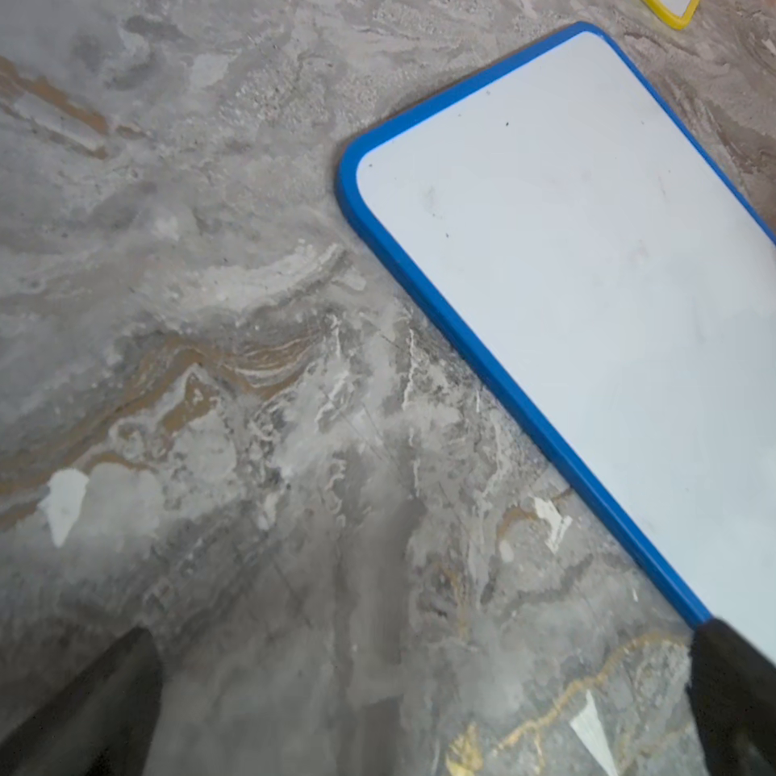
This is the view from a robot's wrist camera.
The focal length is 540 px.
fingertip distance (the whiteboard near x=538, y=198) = 6.2 inches.
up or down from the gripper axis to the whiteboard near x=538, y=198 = Up.
